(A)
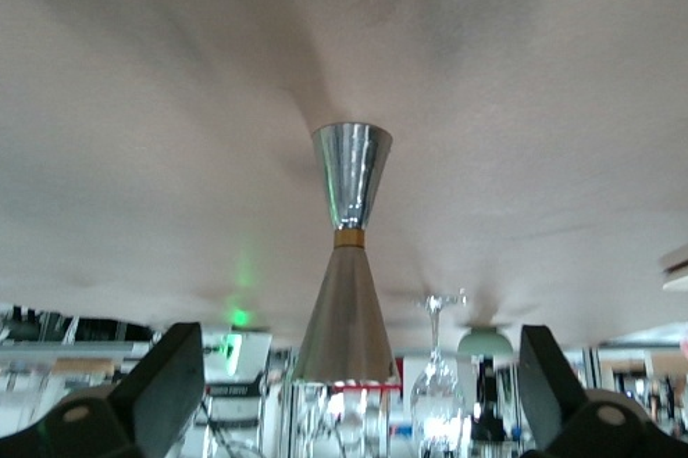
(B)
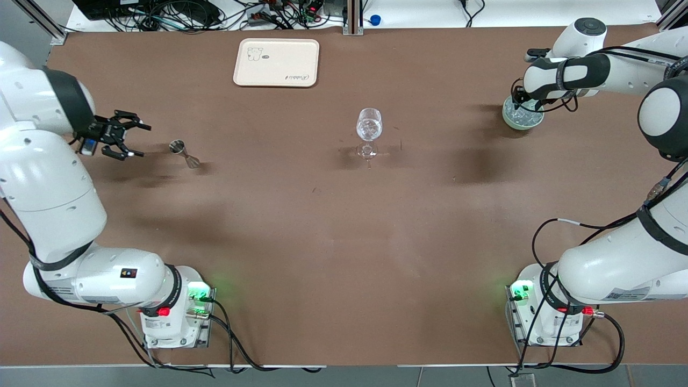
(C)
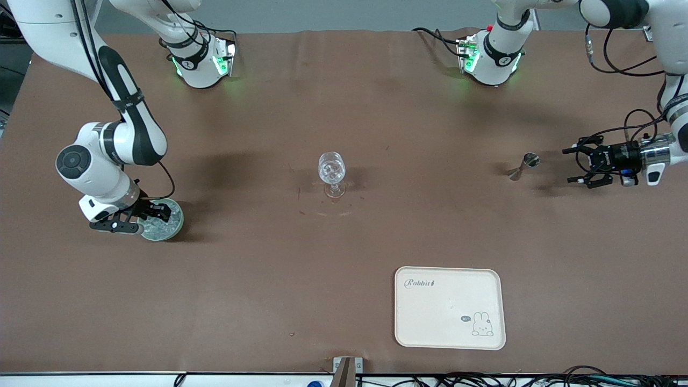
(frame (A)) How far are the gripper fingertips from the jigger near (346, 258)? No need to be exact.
Distance is 3 inches.

